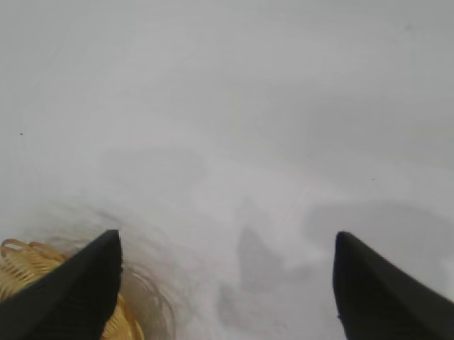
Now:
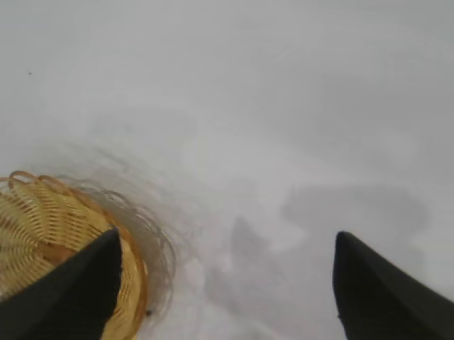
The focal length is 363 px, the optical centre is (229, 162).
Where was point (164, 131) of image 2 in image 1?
[157, 183]
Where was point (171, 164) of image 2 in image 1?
[165, 217]
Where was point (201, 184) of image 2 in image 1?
[197, 236]
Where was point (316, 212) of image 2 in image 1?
[318, 257]
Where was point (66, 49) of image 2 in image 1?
[58, 111]
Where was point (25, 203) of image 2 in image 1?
[19, 271]
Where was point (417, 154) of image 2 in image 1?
[416, 188]
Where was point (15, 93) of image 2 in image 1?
[10, 157]
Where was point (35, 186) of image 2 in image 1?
[28, 253]
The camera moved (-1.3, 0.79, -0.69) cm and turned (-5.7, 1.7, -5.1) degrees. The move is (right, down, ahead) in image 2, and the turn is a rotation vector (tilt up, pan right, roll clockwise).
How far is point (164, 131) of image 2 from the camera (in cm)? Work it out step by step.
Same point in image 1: (157, 183)
Lens distortion: small
Without the rotation = (157, 183) rotated by (5.7, -1.7, 5.1) degrees = (146, 140)
Shift in x = 146 - 164 = -18 px
Pixels from centre = 146 - 229 = -83 px
Depth = (focal length * move right - pixels from centre * move ahead) / shift = (363 * (-1.3) - (-83) * (-0.69)) / (-18) = (-471.9 - 57.27) / (-18) = -529.17 / (-18) = 29.4 cm
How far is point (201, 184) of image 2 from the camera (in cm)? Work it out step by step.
Same point in image 1: (197, 236)
Lens distortion: small
Without the rotation = (197, 236) rotated by (5.7, -1.7, 5.1) degrees = (182, 196)
Shift in x = 182 - 201 = -19 px
Pixels from centre = 182 - 229 = -47 px
Depth = (focal length * move right - pixels from centre * move ahead) / shift = (363 * (-1.3) - (-47) * (-0.69)) / (-19) = (-471.9 - 32.43) / (-19) = -504.33 / (-19) = 26.5 cm
